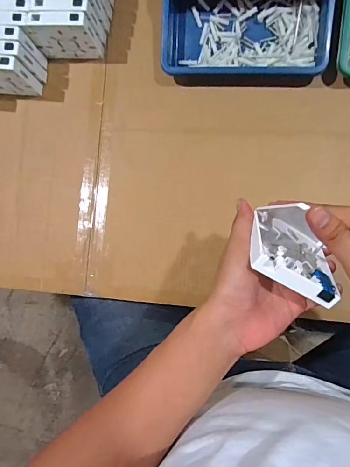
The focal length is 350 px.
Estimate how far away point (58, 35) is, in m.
0.522
